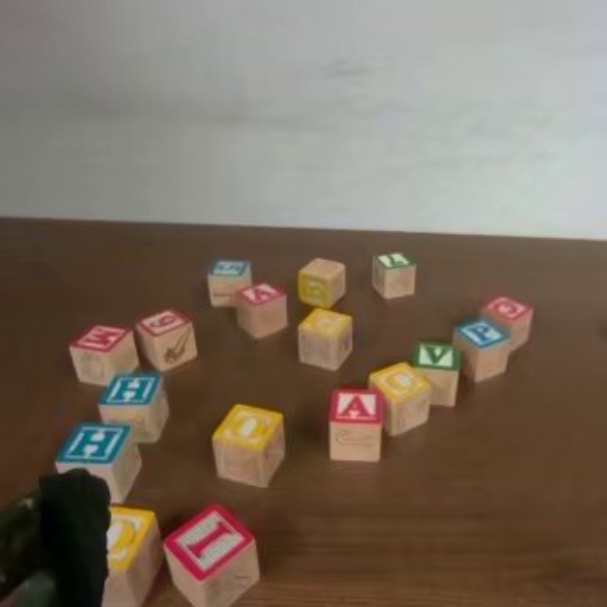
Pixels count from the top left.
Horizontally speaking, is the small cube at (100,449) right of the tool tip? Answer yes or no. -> no
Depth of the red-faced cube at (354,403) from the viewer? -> approximately 12.8 in
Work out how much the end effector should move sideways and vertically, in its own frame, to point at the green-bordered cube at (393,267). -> right 0.6 in / down 4.4 in
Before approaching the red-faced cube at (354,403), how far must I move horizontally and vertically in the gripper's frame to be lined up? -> left 0.5 in / down 4.9 in
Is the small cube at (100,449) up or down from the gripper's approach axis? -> down
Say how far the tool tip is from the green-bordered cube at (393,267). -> approximately 15.4 in
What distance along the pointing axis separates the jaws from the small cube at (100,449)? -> approximately 5.9 in
